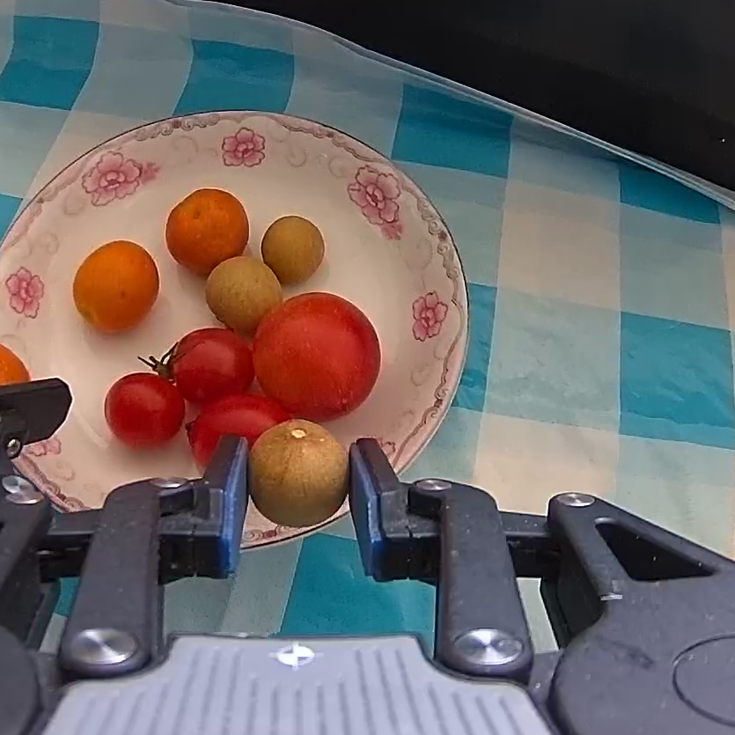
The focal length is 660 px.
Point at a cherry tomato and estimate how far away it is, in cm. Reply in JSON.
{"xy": [143, 409], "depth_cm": 22.1}
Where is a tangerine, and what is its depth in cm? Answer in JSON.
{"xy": [113, 282], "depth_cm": 24.1}
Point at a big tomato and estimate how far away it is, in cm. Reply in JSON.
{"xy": [314, 349], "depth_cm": 21.4}
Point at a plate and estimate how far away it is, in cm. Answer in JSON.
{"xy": [393, 258], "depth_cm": 26.2}
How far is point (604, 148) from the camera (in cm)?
27.2
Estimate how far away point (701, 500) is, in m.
0.215
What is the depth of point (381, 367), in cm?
24.4
